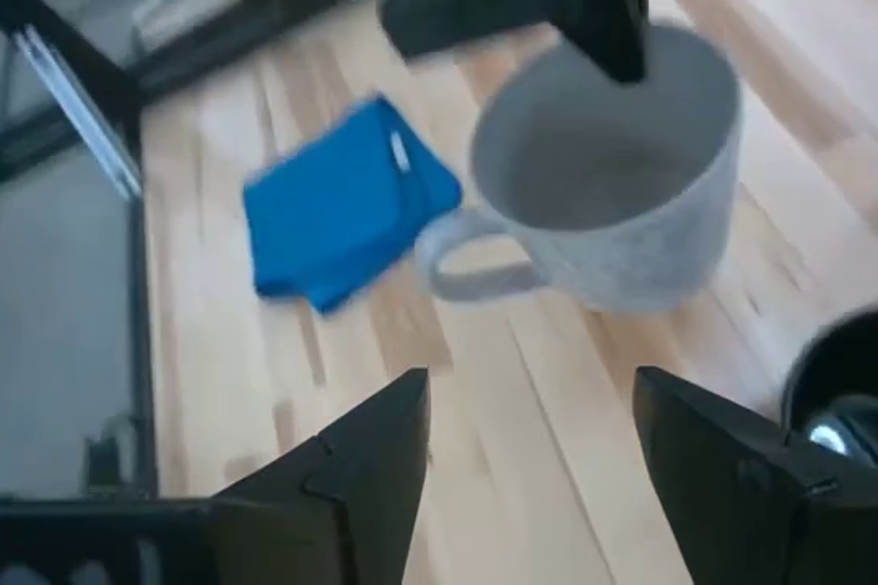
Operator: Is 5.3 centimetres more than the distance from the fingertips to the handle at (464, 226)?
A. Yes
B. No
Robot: B
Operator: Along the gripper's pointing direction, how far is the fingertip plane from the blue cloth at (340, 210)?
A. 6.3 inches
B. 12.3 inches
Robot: B
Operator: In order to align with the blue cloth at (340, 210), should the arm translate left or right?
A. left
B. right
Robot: A
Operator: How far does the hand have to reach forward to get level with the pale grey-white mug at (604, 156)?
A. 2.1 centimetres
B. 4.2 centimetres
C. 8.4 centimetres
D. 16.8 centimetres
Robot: D
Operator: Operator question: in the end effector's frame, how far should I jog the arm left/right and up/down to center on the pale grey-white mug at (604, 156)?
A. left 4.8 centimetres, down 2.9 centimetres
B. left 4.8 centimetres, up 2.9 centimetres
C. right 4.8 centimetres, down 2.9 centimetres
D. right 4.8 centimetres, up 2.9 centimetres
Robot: D
